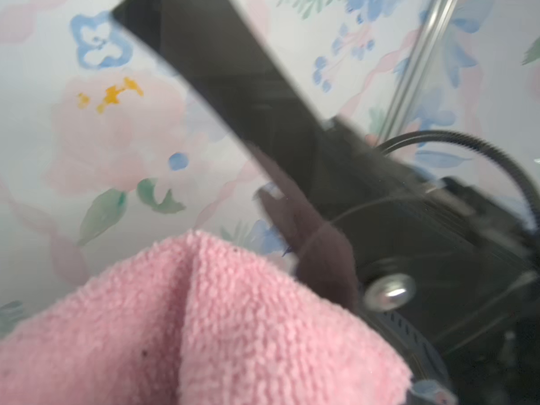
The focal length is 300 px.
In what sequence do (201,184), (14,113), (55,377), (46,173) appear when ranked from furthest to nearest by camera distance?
(201,184), (46,173), (14,113), (55,377)

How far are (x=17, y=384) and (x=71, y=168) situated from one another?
36.0 centimetres

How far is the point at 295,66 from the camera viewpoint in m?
0.497

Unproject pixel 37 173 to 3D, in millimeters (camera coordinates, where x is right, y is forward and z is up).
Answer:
(-276, 329, 32)

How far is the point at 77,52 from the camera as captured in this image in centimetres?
30.5

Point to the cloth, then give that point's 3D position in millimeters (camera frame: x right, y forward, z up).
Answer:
(194,357), at (-15, 58, -28)

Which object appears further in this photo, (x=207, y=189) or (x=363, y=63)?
(x=363, y=63)

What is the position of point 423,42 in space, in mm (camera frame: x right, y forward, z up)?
(318, 647, 316)

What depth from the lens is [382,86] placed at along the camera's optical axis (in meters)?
0.657

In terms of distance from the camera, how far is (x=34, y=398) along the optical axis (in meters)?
0.059

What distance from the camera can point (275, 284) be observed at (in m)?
0.067

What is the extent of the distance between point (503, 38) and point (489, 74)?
0.189 ft

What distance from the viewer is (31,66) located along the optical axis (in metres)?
0.285

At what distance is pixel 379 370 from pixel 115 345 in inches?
2.26

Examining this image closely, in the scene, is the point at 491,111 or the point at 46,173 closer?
the point at 46,173

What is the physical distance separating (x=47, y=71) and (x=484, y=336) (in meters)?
0.402

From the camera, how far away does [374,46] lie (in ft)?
1.934

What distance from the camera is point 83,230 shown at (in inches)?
15.41
